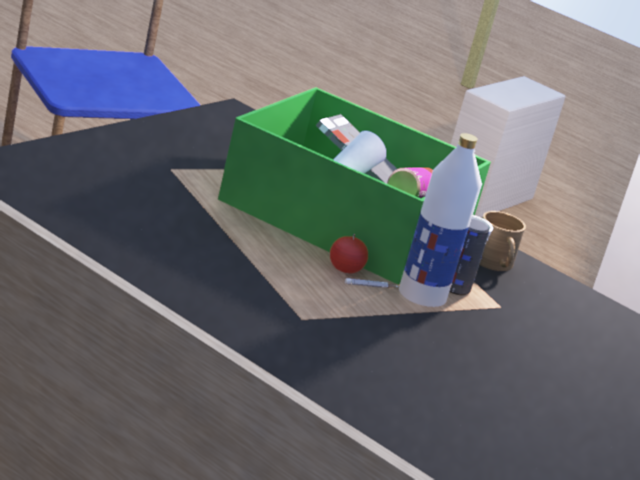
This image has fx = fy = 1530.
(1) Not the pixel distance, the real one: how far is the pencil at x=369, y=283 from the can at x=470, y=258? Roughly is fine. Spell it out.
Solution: Nineteen centimetres.
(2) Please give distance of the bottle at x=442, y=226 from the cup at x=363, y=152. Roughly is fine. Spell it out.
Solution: Twenty-six centimetres.
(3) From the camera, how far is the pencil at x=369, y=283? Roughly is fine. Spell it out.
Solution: Two hundred seventy-two centimetres.
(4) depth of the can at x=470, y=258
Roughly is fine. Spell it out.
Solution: Two hundred seventy-four centimetres.
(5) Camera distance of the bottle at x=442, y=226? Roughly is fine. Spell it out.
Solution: Two hundred sixty-four centimetres.
